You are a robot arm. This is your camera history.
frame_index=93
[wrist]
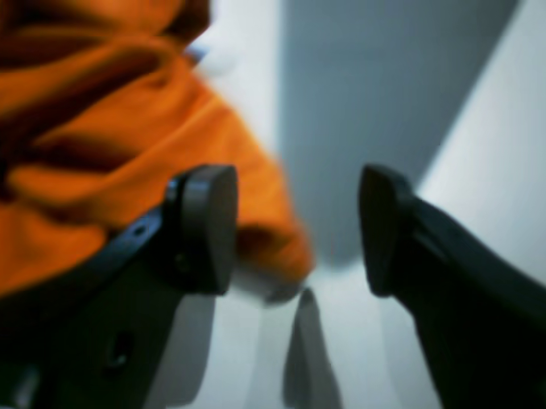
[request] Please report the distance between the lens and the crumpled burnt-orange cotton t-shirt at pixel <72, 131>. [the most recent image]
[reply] I'd estimate 13.5 centimetres.
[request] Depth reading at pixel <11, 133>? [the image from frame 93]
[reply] Estimated at 14.8 centimetres.
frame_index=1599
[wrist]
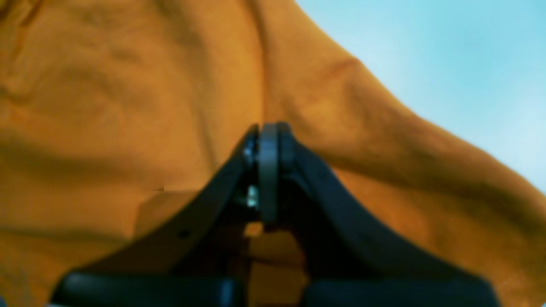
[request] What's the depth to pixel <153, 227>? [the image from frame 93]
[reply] I'd estimate 7.8 centimetres.
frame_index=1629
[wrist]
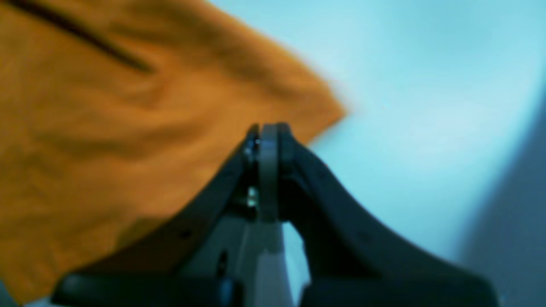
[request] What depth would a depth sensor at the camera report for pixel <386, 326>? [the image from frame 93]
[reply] It's 15.0 centimetres away.
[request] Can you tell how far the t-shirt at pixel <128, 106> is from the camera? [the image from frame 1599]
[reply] I'd estimate 14.5 centimetres.
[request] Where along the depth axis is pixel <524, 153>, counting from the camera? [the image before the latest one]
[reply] Depth: 10.2 centimetres.
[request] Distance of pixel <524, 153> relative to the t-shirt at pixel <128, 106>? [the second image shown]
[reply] Roughly 20.9 centimetres in a straight line.
